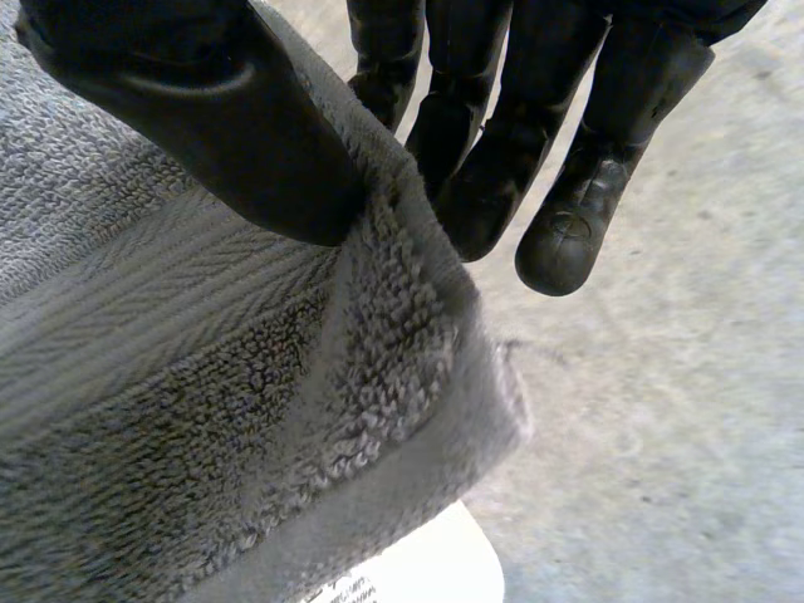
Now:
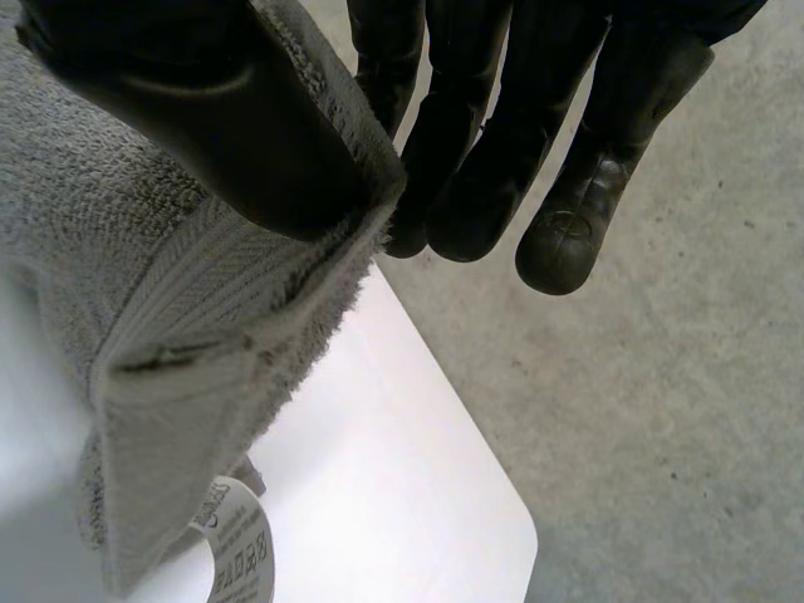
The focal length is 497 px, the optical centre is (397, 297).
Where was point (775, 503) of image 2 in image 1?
[757, 522]
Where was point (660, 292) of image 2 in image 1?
[616, 295]
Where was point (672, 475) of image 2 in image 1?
[644, 498]
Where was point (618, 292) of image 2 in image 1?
[571, 297]
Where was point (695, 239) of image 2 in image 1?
[649, 235]
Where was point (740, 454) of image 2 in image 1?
[715, 470]
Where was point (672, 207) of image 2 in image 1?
[623, 201]
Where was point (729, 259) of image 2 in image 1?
[687, 255]
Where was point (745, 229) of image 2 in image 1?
[702, 221]
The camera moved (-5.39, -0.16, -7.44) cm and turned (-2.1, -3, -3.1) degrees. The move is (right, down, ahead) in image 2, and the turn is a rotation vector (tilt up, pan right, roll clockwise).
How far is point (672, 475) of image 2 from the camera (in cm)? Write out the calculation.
In image 1: (644, 498)
Lens distortion: small
Without the rotation = (644, 498) rotated by (2.1, 3, 3.1) degrees = (662, 496)
Parallax in y = 496 − 475 = 21 px
Pixels from centre = 496 − 297 = 199 px
Depth = (focal length × move down − pixels from centre × move ahead) ÷ parallax = (497 × (-0.16) − 199 × (-7.44)) ÷ 21 = (-79.52 − (-1480.56)) ÷ 21 = 1401.04 ÷ 21 = 66.7 cm
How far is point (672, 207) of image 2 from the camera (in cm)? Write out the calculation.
In image 1: (623, 201)
Lens distortion: small
Without the rotation = (623, 201) rotated by (2.1, 3, 3.1) degrees = (663, 193)
Parallax in y = 193 − 207 = -14 px
Pixels from centre = 193 − 297 = -104 px
Depth = (focal length × move down − pixels from centre × move ahead) ÷ parallax = (497 × (-0.16) − (-104) × (-7.44)) ÷ (-14) = (-79.52 − 773.76) ÷ (-14) = -853.28 ÷ (-14) = 60.9 cm
